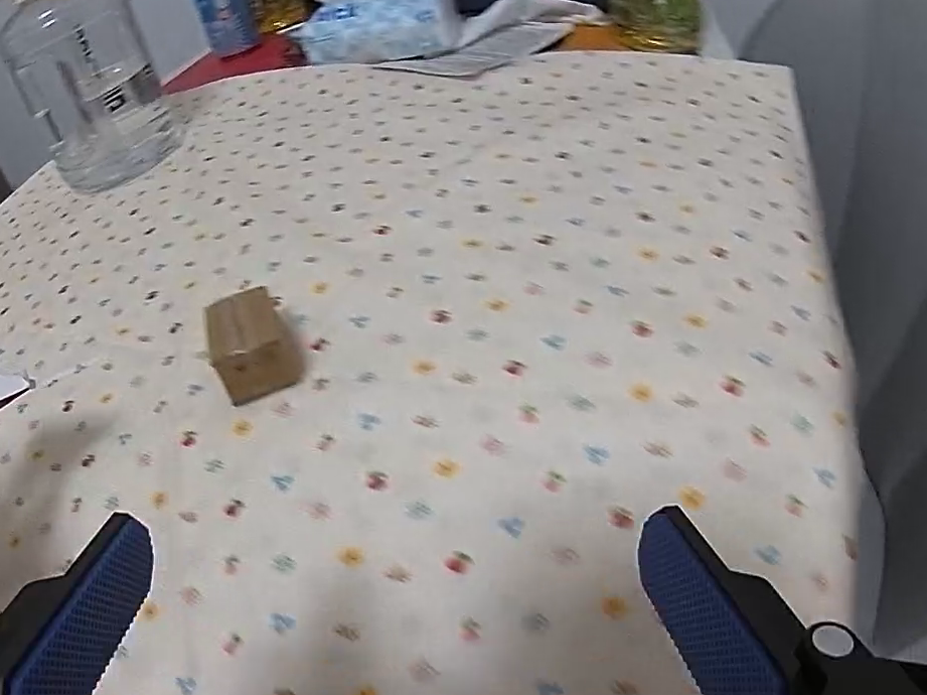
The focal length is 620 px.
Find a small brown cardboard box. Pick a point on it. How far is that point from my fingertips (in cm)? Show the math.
Where the fingertips would meet: at (397, 508), depth ≈ 12.9 cm
Small brown cardboard box: at (255, 358), depth ≈ 25.2 cm
Forward = object depth - fingertip depth = 25.2 - 12.9 = 12.3 cm
Right of the fingertips ≈ -5.8 cm
Down from the fingertips ≈ -2.8 cm
Total distance = sqrt(forward^2 + right^2 + down^2) = sqrt(12.3^2 + (-5.8)^2 + (-2.8)^2) = 13.9 cm
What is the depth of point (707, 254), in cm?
27.2
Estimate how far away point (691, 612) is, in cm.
8.5
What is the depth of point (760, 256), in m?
0.264
